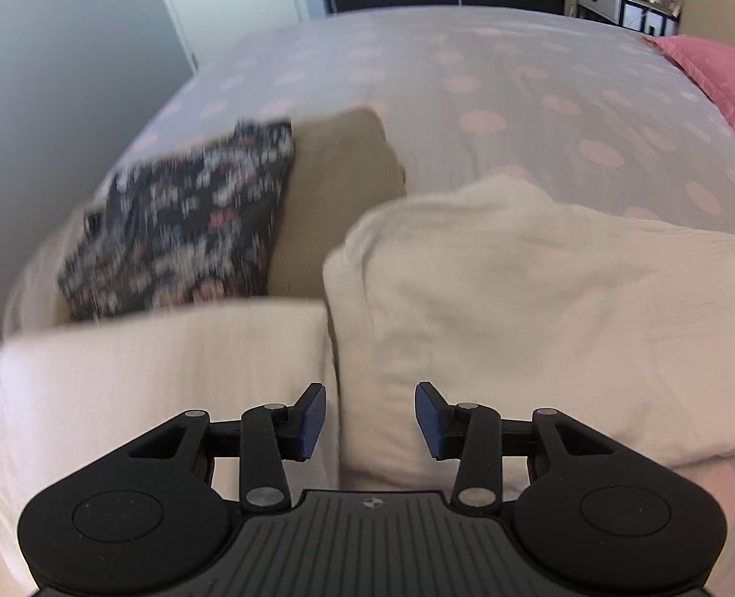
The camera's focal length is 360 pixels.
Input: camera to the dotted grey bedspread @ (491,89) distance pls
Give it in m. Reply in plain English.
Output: About 0.510 m from the camera.
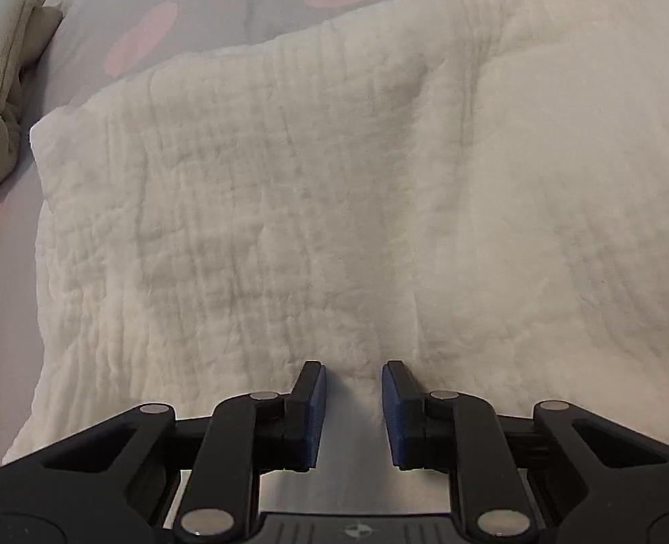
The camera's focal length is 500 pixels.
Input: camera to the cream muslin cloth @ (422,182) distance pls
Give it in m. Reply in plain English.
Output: About 0.149 m from the camera.
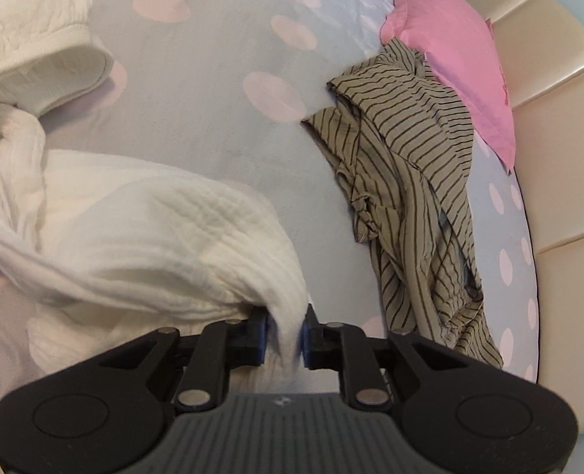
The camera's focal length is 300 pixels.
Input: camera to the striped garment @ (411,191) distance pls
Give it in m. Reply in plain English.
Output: About 0.259 m from the camera.
